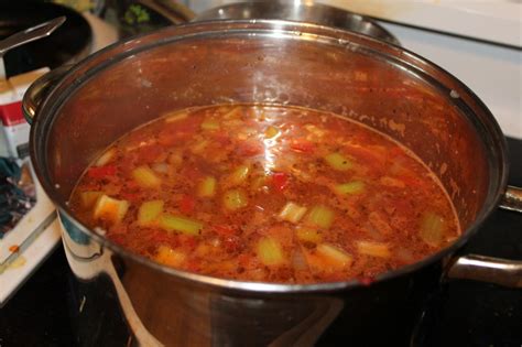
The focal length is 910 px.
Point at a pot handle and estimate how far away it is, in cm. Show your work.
Location: (41, 91)
Edges: (23, 115), (62, 65)
Size in pixels = √((62 − 23)² + (115 − 65)²) = 63 px
Actual size ≈ 3.9 cm
Distance = focal length × actual size / size in pixels = 910 × 3.9 / 63 = 56.3 cm
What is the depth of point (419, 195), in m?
0.68
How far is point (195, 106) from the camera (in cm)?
74.9
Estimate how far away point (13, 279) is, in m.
0.64
